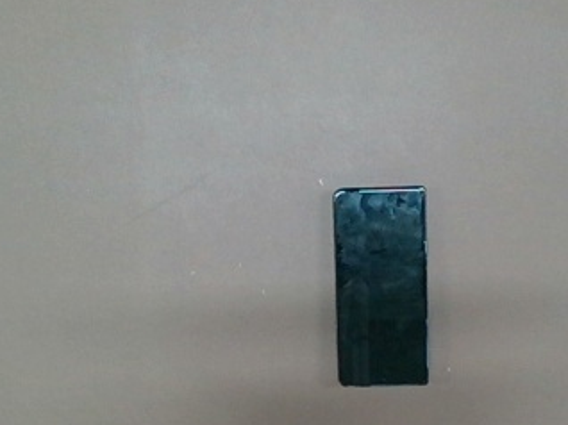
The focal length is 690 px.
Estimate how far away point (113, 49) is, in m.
0.527
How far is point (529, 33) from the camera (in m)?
0.526
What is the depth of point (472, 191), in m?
0.540
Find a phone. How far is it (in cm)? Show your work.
Position in the image: (379, 220)
Opposite edges: (378, 189), (384, 385)
Size in pixels = √((384 − 378)² + (385 − 189)²) = 196 px
Actual size ≈ 15.5 cm
Depth = focal length × actual size ÷ size in pixels = 690 × 15.5 ÷ 196 = 54.6 cm
